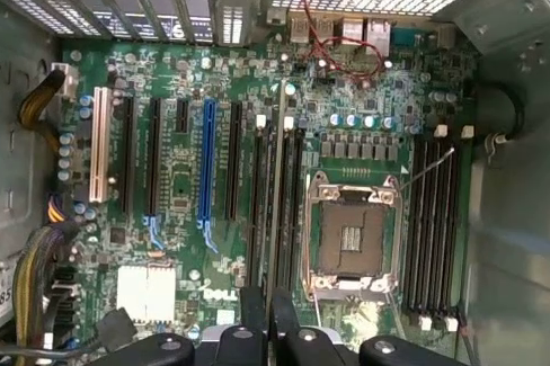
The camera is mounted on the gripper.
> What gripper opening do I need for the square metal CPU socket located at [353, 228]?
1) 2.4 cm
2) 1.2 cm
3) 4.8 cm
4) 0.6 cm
3
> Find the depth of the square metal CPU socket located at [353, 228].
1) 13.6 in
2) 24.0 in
1
